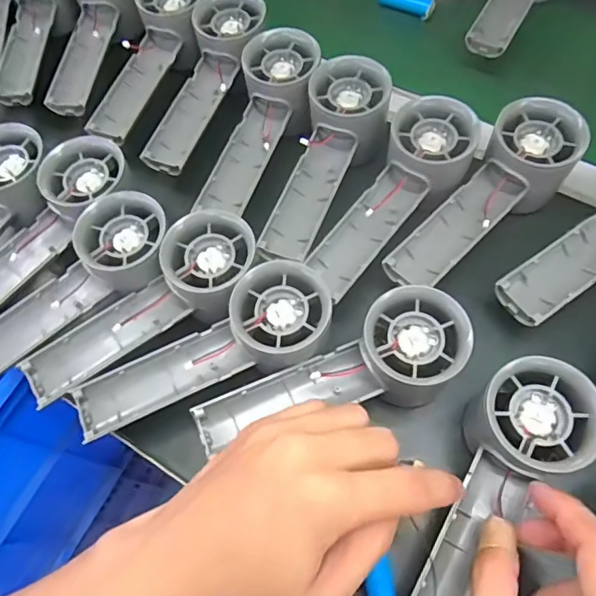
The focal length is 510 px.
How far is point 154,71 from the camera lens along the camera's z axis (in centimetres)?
40.6

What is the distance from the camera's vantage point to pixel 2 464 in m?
0.48

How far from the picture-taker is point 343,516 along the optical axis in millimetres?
190

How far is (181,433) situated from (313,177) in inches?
7.67

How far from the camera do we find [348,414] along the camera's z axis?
23.7 centimetres

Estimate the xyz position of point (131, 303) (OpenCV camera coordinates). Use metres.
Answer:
(-0.105, 0.004, 0.321)

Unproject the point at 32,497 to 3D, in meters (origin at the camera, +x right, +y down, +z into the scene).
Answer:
(-0.285, 0.213, 0.542)

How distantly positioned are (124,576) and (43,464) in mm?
403

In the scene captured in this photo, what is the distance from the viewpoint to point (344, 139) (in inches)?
14.11

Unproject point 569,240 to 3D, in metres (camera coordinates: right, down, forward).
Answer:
(0.172, -0.036, 0.321)

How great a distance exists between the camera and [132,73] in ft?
1.33

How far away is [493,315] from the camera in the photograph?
1.119 ft

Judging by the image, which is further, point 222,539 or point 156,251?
point 156,251

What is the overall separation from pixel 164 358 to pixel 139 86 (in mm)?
229

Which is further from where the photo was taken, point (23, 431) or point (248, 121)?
point (23, 431)

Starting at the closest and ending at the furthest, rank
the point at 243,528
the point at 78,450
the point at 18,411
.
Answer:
the point at 243,528 < the point at 18,411 < the point at 78,450

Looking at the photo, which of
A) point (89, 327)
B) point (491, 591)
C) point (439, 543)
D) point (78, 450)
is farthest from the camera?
point (78, 450)

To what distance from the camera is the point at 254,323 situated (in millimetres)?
290

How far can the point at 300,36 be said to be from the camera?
0.37m

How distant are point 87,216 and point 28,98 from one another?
15.9cm

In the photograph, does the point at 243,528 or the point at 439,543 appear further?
the point at 439,543

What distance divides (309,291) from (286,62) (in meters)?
0.19

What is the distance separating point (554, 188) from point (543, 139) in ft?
0.11
